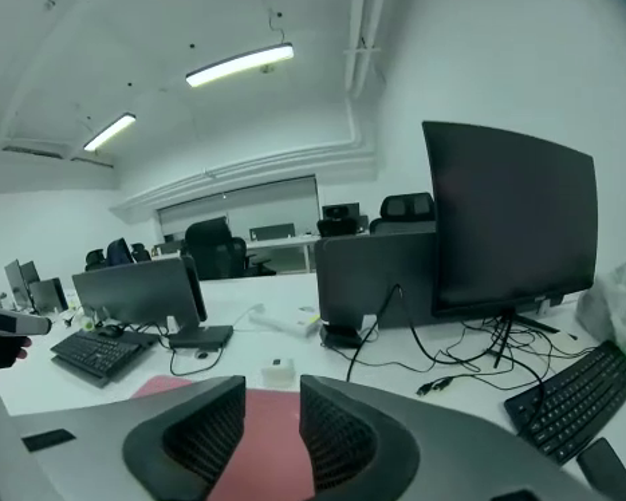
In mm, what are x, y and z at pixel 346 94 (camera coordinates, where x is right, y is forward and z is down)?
(547, 2603, -2236)

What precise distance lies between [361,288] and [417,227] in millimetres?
989

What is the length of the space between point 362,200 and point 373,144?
2.992 ft

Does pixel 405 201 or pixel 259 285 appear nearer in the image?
pixel 259 285

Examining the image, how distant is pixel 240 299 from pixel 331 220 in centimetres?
192.2

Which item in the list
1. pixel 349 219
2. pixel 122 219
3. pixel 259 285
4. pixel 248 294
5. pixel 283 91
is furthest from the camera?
pixel 122 219

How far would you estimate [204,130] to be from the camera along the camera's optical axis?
10.230 feet

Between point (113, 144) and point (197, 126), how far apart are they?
1.921 meters

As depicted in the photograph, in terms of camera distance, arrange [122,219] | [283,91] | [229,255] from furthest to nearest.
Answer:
1. [122,219]
2. [283,91]
3. [229,255]

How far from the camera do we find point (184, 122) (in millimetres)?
3081

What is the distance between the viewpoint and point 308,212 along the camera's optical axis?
3.598m

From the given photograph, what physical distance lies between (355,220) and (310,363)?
227.4 cm

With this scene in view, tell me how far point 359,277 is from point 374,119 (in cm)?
339.2

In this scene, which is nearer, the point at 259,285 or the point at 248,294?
the point at 248,294

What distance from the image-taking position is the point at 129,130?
2576 millimetres

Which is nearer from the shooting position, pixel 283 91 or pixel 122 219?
pixel 283 91

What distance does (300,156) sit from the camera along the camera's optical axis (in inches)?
117.50

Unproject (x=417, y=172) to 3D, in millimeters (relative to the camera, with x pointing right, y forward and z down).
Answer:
(1128, 2072, -844)

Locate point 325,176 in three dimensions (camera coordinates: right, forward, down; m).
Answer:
(0.220, 3.372, -1.249)

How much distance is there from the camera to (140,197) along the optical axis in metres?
2.969

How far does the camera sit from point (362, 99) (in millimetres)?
2934

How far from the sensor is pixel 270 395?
307 millimetres

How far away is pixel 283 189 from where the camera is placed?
3.561 metres
